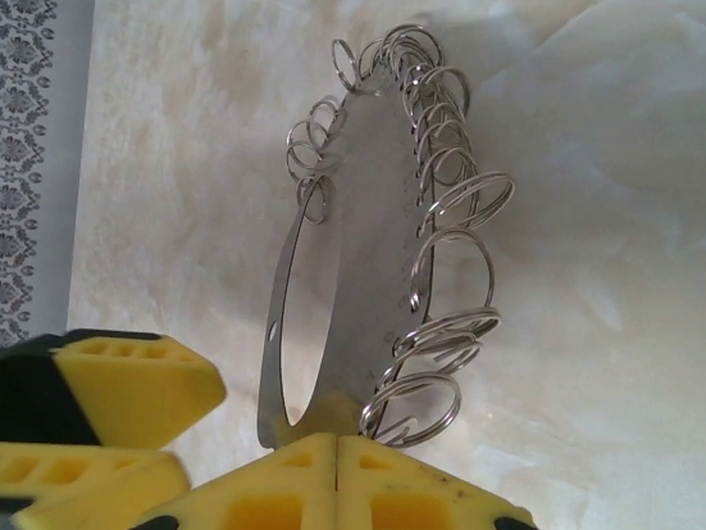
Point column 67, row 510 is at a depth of 4.5 in.
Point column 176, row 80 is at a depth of 15.3 in.
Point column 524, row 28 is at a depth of 6.5 in.
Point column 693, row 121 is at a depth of 5.1 in.
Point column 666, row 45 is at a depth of 5.3 in.
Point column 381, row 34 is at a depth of 8.5 in.
